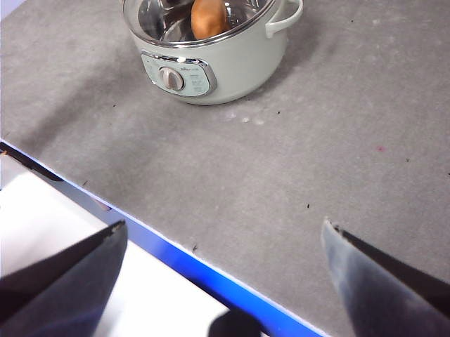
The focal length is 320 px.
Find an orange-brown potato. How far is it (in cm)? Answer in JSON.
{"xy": [209, 17], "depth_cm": 49.5}
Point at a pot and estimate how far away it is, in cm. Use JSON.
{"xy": [239, 63], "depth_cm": 45.5}
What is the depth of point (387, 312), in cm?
9.3
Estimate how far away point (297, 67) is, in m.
0.544
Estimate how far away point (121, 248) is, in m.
0.120
